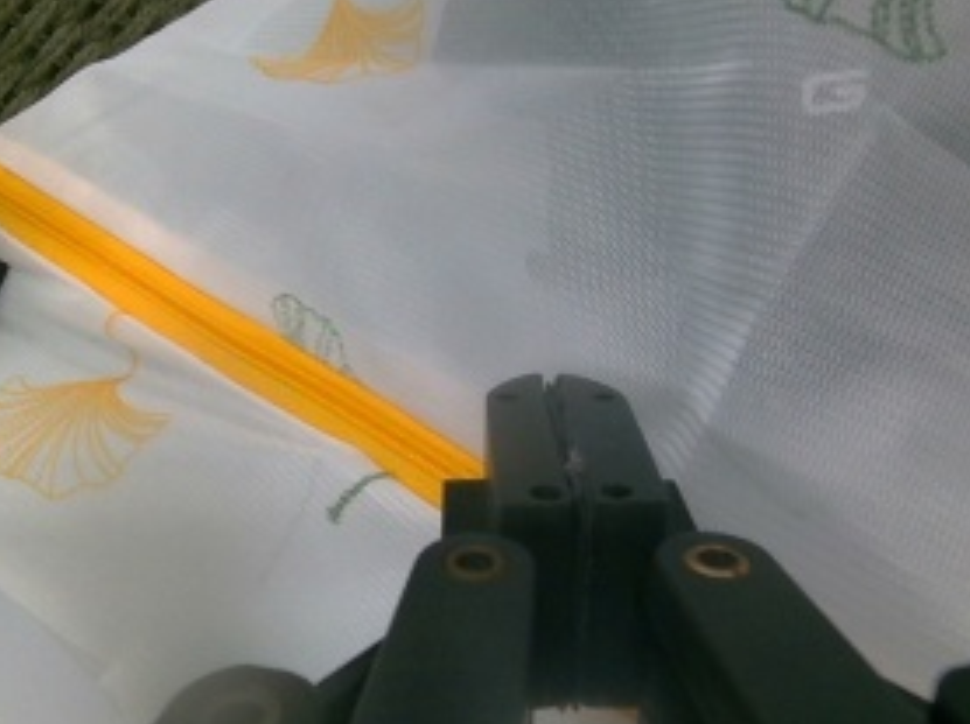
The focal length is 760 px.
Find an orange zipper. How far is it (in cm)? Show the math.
Position in the image: (176, 320)
Endpoints: (187, 351), (220, 298)
Span in the image = √((220 − 187)² + (351 − 298)²) = 62 px
Actual span ≈ 1.5 cm
Depth = focal length × actual span / span in the image = 760 × 1.5 / 62 = 18.4 cm
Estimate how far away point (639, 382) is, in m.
0.162
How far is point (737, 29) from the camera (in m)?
0.151
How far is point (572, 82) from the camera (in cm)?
17.1
